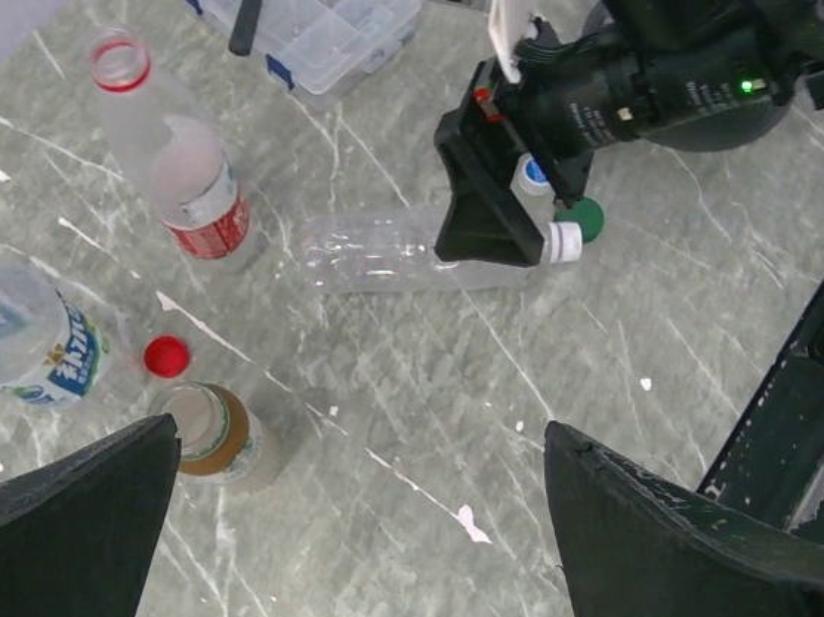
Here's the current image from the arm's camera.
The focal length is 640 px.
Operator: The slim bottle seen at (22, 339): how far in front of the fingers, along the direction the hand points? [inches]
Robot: ~5.7 inches.
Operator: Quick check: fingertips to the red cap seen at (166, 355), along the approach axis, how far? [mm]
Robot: ~234 millimeters.
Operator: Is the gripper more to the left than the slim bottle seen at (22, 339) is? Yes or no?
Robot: No.
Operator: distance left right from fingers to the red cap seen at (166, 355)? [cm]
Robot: Left: 16.7 centimeters.
